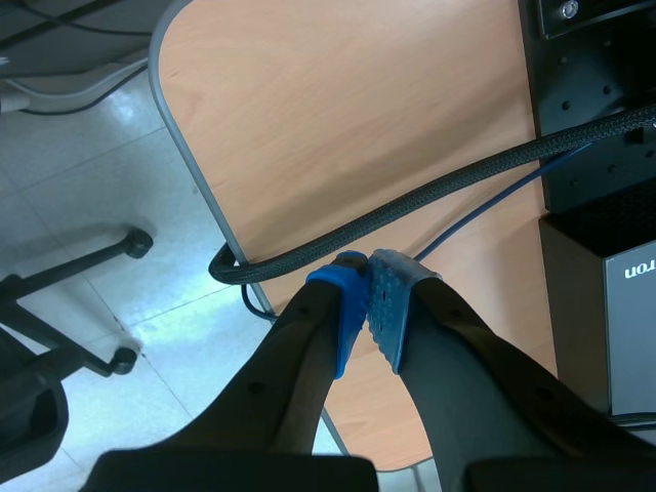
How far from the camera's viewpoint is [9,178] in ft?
3.30

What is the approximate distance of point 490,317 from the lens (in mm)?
366

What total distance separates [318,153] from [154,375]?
4.153 ft

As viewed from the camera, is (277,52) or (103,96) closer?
(277,52)

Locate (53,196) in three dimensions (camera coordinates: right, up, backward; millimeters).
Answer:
(-721, 149, -1036)

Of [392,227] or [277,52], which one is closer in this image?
[277,52]

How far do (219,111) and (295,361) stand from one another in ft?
0.79

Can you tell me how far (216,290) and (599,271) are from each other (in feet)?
3.51

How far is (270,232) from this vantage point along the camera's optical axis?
0.31 meters

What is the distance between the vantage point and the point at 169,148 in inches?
39.62

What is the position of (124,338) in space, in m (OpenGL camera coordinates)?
(-0.643, -0.265, -1.245)

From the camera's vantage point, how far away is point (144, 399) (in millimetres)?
1353

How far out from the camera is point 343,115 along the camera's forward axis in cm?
27.9

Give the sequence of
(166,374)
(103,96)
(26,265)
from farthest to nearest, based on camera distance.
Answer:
(166,374) → (26,265) → (103,96)

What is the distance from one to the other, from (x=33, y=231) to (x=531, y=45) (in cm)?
123.9

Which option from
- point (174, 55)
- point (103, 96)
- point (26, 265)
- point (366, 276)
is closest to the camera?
point (366, 276)

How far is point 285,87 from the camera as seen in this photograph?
0.879 feet

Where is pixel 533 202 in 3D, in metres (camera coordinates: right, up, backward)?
(0.160, 0.041, -0.318)

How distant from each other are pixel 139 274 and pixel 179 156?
0.38m

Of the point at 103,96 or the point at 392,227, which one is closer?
the point at 392,227

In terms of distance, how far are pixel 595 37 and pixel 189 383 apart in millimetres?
1386

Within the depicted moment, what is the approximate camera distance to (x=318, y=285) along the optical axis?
10.4 cm

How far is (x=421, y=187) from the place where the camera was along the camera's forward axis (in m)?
0.28
